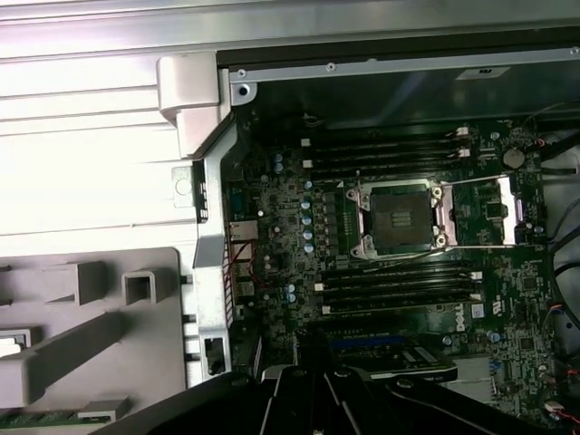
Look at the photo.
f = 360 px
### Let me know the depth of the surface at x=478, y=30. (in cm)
about 36.4 cm

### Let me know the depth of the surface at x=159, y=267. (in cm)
about 35.9 cm

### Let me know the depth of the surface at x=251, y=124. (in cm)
about 29.0 cm

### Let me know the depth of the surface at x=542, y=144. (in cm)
about 33.4 cm

